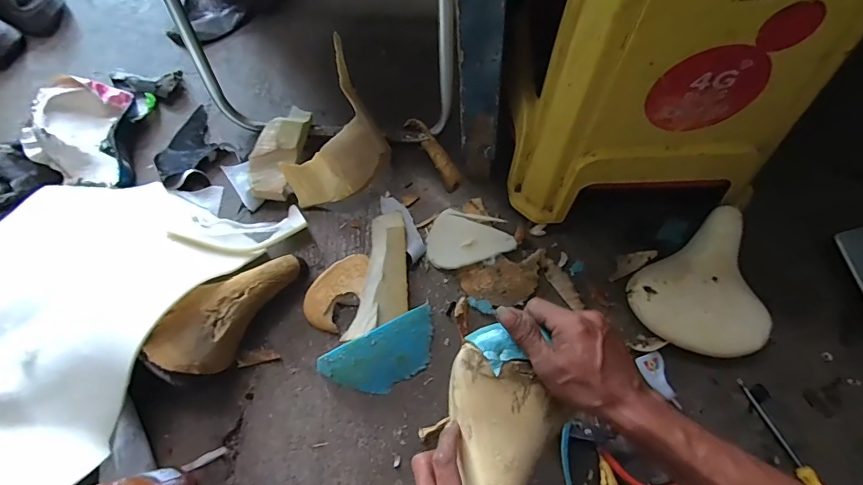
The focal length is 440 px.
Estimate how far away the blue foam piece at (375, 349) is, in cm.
63.1
